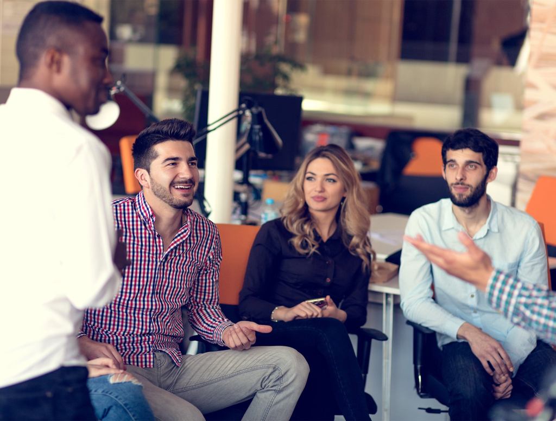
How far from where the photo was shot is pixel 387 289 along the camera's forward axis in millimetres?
3115

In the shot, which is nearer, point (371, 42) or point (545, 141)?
point (545, 141)

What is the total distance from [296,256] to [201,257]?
52 cm

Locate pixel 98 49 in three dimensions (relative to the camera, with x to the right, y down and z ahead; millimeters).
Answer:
(-396, -357, 1646)

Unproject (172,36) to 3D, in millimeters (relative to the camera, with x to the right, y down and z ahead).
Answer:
(-1298, -2151, 9219)

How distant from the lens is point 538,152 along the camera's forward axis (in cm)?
470

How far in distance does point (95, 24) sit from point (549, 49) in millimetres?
3673

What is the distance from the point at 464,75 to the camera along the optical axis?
971cm

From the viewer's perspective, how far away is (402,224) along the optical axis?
4.29 metres

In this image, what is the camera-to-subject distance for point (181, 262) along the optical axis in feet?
8.55

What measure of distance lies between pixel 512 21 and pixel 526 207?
755 centimetres

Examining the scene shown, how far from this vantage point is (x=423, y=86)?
32.3 ft

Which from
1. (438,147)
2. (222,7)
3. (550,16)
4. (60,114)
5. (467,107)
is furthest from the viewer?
(467,107)

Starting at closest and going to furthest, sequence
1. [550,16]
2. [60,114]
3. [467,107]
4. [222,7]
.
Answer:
[60,114]
[222,7]
[550,16]
[467,107]

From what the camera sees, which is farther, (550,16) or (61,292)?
(550,16)

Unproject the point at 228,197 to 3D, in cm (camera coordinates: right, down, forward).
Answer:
(-25, -7, 379)

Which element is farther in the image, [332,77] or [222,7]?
[332,77]

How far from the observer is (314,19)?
435 inches

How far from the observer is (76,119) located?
21.9ft

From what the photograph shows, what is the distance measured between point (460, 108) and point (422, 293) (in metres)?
6.94

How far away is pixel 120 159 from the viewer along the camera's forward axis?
19.8ft

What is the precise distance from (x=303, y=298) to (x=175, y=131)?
0.88 metres

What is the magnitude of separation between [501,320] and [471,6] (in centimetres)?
874
